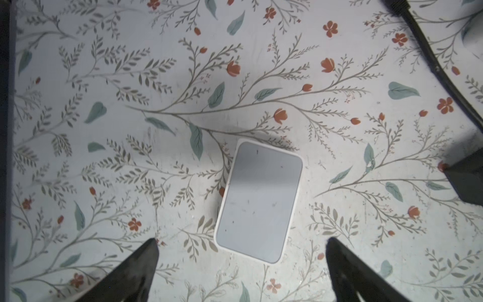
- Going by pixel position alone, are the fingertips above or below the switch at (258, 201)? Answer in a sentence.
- The fingertips appear below the switch at (258, 201) in the frame.
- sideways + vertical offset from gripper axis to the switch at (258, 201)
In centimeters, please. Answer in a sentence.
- The in-plane displacement from the gripper axis to the switch at (258, 201) amounts to 1.9 centimeters to the right and 2.7 centimeters down.
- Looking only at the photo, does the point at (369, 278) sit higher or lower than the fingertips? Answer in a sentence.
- In the photo, the point at (369, 278) appears lower than the fingertips.
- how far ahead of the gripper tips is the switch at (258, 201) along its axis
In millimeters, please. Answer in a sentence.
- The remaining forward travel before the fingers are even with the switch at (258, 201) is 66 millimeters.
